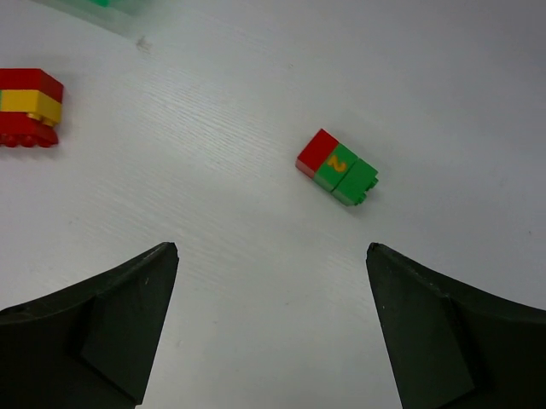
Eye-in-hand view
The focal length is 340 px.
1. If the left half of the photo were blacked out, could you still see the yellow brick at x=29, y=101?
no
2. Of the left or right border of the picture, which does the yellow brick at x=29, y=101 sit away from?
right
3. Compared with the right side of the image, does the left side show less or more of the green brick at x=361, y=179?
less
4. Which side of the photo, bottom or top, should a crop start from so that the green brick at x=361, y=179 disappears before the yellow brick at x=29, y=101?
bottom
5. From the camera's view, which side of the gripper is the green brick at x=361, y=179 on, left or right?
right
